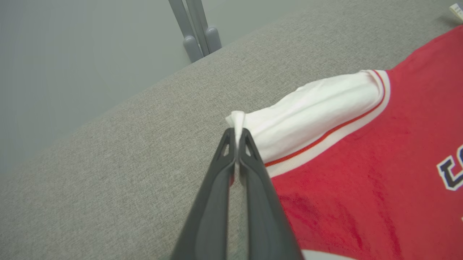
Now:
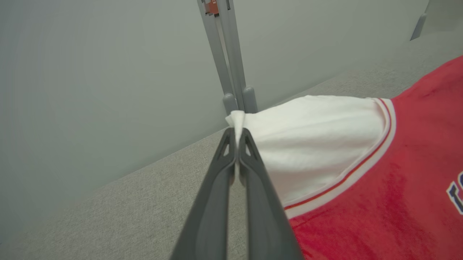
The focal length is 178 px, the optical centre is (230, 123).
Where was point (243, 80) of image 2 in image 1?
[205, 21]
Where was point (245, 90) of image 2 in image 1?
[207, 31]
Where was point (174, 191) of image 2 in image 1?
[125, 134]
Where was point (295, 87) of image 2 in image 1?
[262, 27]
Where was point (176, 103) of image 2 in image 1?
[129, 50]
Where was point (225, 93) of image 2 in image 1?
[185, 36]
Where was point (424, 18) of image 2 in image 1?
out of view
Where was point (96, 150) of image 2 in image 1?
[47, 111]
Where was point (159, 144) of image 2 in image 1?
[120, 99]
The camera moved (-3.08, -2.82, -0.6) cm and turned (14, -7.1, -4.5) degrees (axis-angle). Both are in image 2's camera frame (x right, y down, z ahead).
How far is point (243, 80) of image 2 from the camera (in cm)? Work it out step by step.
Same point in image 1: (205, 21)
Lens distortion: small
Without the rotation = (205, 21) rotated by (-14, 7.1, 4.5) degrees = (234, 72)
Parallax in x = 234 - 243 = -9 px, too small to triangulate
Depth by eye: about 55.8 cm
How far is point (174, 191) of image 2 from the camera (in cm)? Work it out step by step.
Same point in image 1: (125, 134)
Lens distortion: small
Without the rotation = (125, 134) rotated by (-14, 7.1, 4.5) degrees = (147, 170)
Parallax in x = 147 - 174 = -27 px
Pixels from centre = 147 - 230 = -83 px
Depth = (focal length * move right - pixels from centre * move ahead) / parallax = (178 * (-3.08) - (-83) * (-0.6)) / (-27) = (-548.24 - 49.8) / (-27) = -598.04 / (-27) = 22.1 cm
